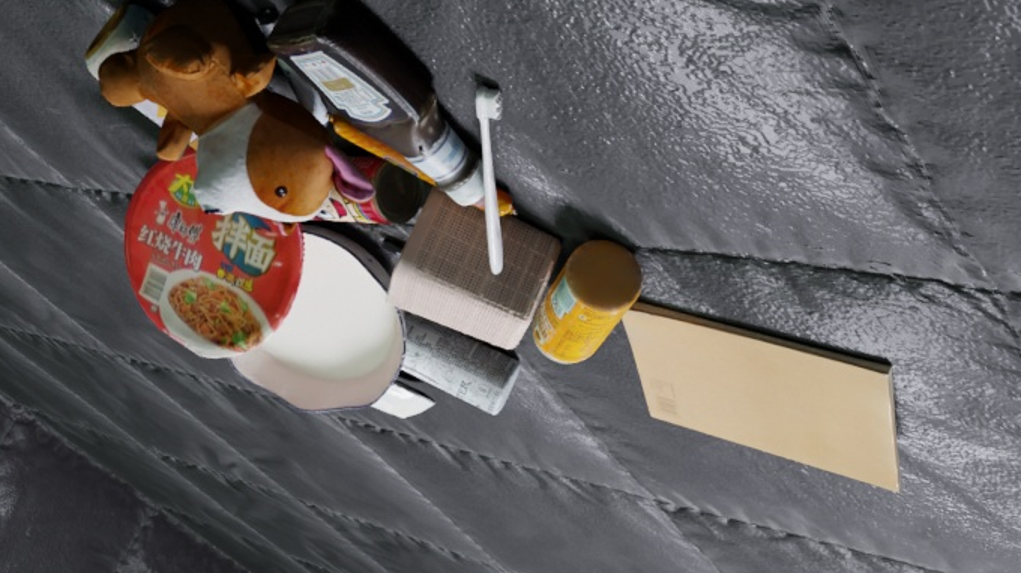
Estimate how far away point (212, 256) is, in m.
1.22
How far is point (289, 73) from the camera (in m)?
1.02
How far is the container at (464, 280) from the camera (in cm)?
108.9
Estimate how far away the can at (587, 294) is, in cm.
107.8
